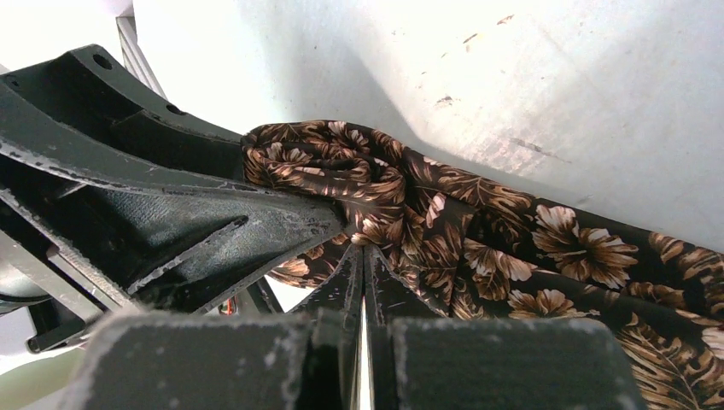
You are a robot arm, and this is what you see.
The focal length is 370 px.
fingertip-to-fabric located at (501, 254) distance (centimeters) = 6.0
